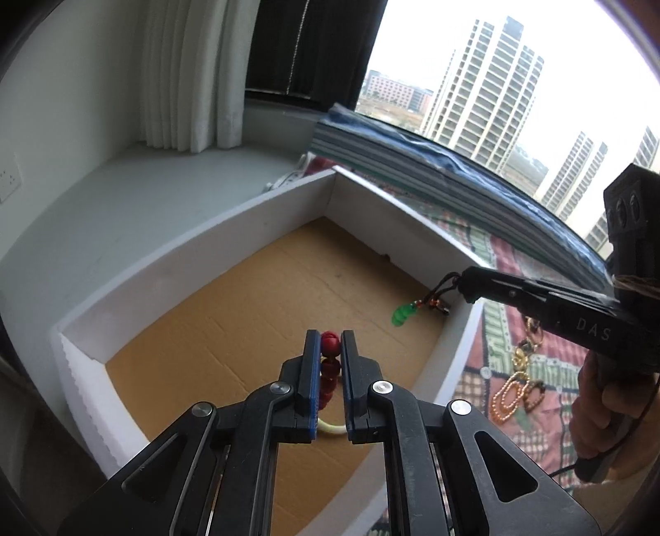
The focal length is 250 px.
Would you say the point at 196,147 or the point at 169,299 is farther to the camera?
the point at 196,147

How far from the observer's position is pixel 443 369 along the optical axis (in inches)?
9.04

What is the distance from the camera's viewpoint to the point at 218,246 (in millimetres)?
297

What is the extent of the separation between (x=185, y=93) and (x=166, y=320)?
56.9cm

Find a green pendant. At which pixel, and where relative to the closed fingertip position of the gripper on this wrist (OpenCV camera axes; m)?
(403, 316), offset (0.111, 0.029, 0.232)

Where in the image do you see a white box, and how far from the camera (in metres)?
[206,235], 0.264 metres

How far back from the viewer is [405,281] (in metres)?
0.41

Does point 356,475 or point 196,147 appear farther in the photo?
point 196,147

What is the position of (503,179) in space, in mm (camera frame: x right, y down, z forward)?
(555, -296, 630)

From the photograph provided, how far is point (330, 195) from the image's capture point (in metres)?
0.44

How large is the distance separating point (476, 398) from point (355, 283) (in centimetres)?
25.9

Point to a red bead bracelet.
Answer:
(330, 355)

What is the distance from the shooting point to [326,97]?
627 millimetres

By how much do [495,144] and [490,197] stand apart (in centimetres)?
22.4

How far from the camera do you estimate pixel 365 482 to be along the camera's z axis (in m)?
0.17

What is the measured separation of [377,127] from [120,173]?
2.300 feet

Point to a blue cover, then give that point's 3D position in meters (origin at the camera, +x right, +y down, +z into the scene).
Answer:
(412,157), at (0.212, -0.290, 0.566)

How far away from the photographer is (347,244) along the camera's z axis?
439mm

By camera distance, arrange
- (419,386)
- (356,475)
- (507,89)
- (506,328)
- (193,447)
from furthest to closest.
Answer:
(507,89)
(506,328)
(419,386)
(356,475)
(193,447)

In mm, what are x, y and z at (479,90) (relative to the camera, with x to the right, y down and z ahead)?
(446, -538, 506)

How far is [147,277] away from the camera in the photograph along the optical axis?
0.721ft
